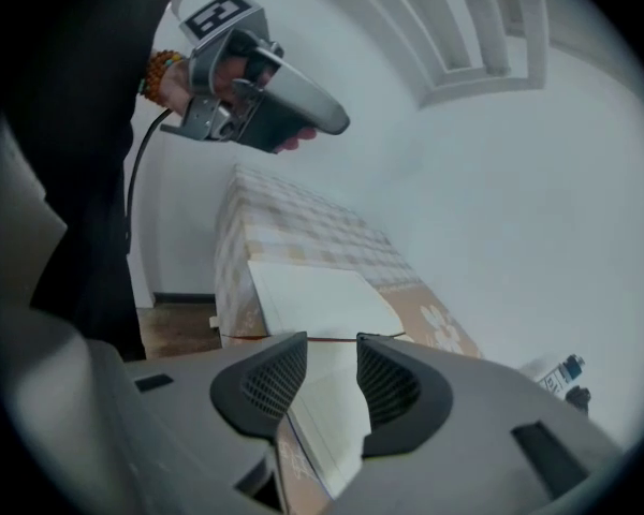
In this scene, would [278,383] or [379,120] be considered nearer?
[278,383]

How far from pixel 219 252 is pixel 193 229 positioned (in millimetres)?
392

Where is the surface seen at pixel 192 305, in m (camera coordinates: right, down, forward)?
(-0.792, 0.293, 0.829)

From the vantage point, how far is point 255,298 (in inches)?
6.76

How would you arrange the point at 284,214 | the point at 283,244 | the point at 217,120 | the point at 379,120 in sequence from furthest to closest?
the point at 379,120 → the point at 284,214 → the point at 283,244 → the point at 217,120

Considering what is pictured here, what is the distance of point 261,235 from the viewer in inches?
9.89

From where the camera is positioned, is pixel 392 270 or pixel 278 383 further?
pixel 392 270

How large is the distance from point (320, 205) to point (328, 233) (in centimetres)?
21.1

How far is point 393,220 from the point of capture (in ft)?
2.223

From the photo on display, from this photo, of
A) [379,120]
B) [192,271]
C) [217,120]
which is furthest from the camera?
[192,271]

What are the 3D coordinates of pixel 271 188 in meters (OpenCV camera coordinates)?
(-0.153, -0.205, 0.448)

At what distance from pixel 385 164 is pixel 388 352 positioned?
35.00 inches

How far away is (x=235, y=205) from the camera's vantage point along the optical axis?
12.27 inches

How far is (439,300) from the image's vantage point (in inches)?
19.22

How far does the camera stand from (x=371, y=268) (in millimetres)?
386

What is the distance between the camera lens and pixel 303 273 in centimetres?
22.7

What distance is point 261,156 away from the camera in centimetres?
53.2

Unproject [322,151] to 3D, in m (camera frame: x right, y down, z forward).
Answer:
(-0.002, -0.448, 0.612)

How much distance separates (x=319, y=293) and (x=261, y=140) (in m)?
0.197

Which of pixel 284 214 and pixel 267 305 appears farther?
pixel 284 214

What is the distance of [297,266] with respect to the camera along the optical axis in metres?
0.236

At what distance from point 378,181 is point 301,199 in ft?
1.540

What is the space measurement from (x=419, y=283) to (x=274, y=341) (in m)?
0.548
